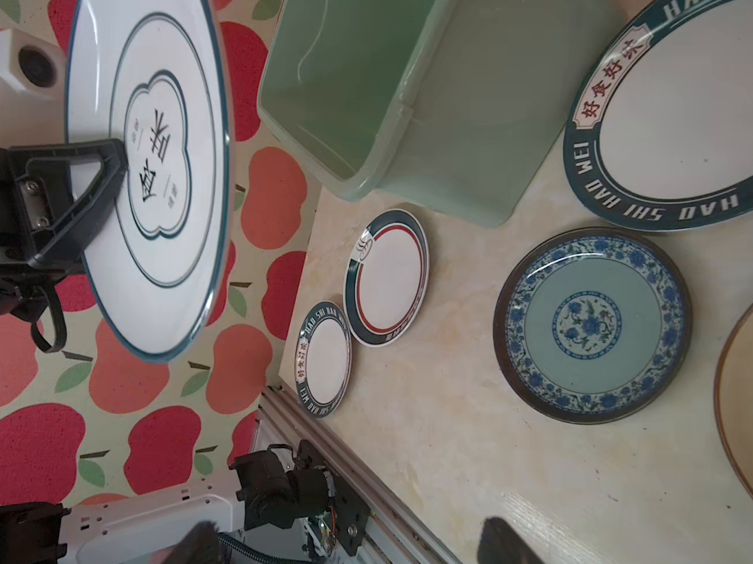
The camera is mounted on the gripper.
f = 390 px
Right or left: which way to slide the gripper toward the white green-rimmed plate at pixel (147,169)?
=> Left.
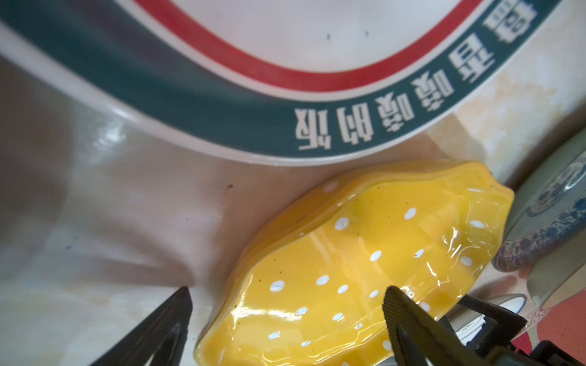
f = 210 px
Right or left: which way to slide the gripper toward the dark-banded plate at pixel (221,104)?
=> Left.
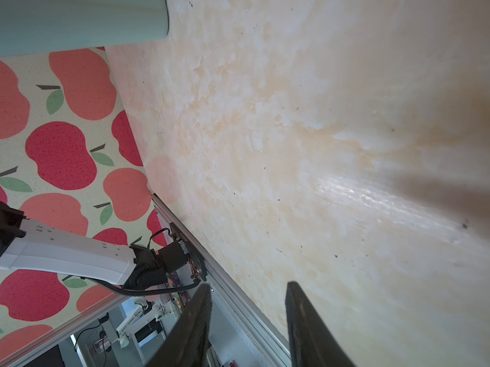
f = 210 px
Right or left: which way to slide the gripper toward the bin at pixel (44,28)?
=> Left.
